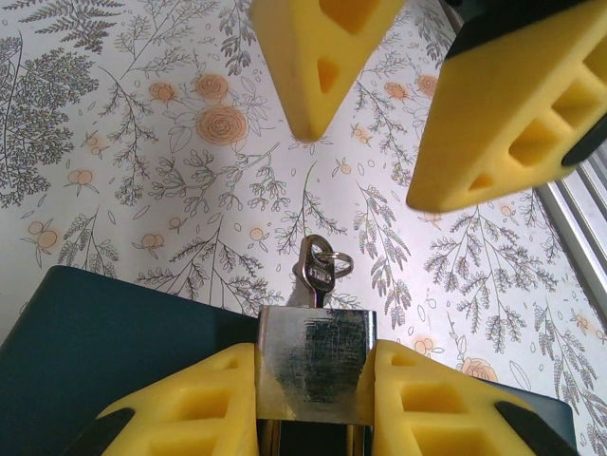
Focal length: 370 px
Query: If I'm looking through this camera, how far away is the surface at <468, 301>? Roughly is fine. Tell me briefly.
Result: It's about 26 cm away.
Query: Estimate the distance from the camera to the padlock at <315, 352>. Roughly is fine. Tell me briefly.
Result: 8 cm.
Query: please estimate depth for the surface at <433, 52>
Roughly is fine. Tell me briefly.
Result: About 37 cm from the camera.
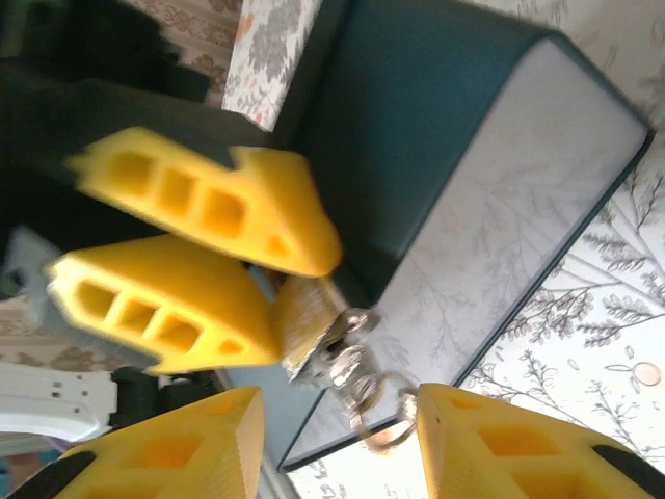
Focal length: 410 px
Query: If I'm looking through this camera, how far away is the key at <348, 338>? Roughly is fine. Tell me briefly.
Result: It's about 11 cm away.
Query: Estimate the distance from the camera to the blue box at <436, 177>. Roughly is fine. Tell me briefly.
Result: 10 cm.
Query: please estimate depth for the surface at <500, 316>
Roughly is fine. Tell me briefly.
Result: About 21 cm from the camera.
